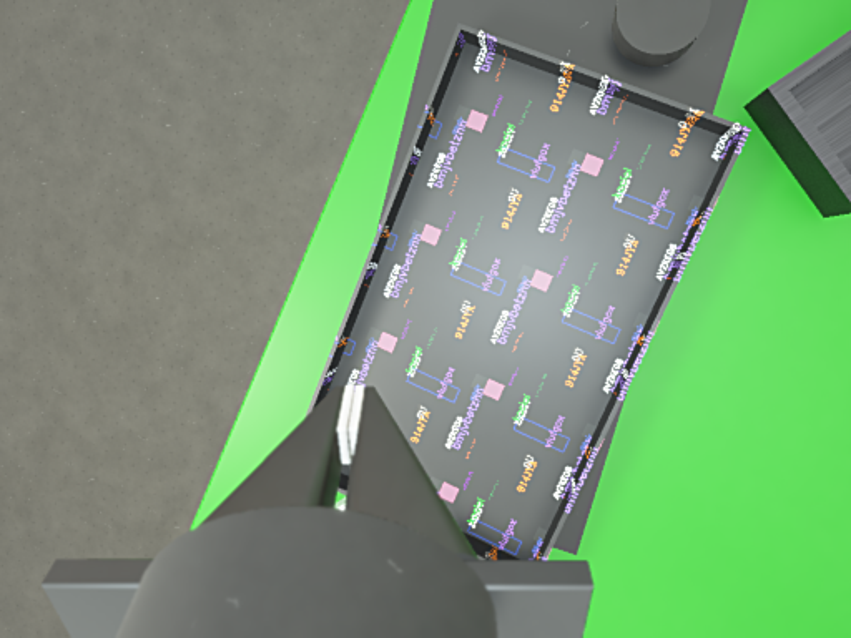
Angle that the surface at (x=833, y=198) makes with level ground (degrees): 90
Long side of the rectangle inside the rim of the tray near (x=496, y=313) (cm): 34
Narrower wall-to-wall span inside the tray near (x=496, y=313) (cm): 20
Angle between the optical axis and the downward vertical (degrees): 12
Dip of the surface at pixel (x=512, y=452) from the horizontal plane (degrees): 0
